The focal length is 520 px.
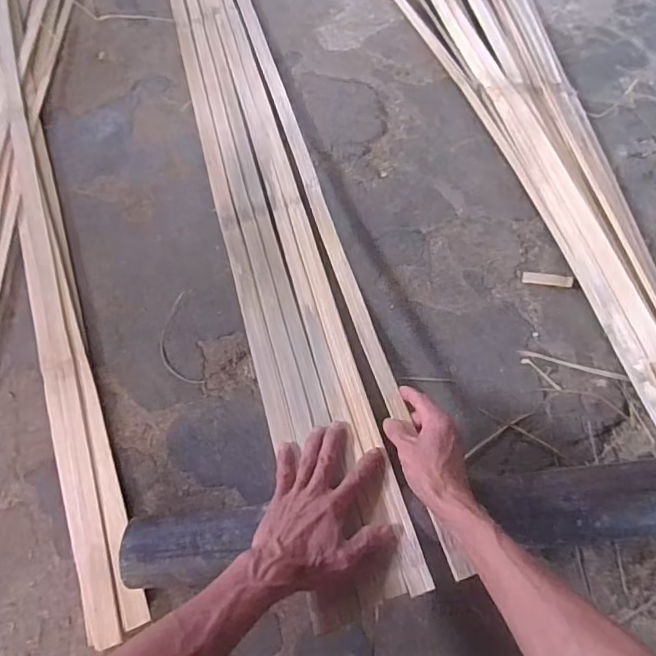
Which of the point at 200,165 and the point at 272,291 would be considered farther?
the point at 200,165

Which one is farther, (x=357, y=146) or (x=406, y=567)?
(x=357, y=146)

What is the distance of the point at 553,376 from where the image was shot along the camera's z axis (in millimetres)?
601

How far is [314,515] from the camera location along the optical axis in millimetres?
449

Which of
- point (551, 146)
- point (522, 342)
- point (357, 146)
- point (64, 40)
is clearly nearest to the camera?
point (522, 342)

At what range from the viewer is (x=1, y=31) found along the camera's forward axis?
3.006 ft

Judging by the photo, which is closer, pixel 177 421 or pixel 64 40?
pixel 177 421

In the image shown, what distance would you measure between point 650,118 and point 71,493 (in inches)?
36.15

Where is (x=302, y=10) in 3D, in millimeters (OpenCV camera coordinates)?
(-46, -560, 911)

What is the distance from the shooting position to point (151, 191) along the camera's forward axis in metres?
0.749

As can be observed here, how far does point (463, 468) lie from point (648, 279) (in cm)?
35.4

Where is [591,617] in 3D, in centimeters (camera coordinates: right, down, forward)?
(16.9, 18.6, 33.1)

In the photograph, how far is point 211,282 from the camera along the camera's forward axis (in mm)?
674

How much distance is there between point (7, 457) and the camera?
0.595m

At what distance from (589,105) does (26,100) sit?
0.879 meters

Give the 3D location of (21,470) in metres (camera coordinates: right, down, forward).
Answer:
(-0.348, 0.161, 0.587)

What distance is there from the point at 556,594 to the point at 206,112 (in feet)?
2.538

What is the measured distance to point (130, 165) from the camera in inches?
30.56

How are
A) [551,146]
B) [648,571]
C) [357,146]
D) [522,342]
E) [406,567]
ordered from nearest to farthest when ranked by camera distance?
[406,567] → [648,571] → [522,342] → [551,146] → [357,146]

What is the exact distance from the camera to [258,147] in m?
0.765

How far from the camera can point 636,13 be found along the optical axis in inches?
33.60

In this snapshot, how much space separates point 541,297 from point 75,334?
582 mm

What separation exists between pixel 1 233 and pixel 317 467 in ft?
1.805
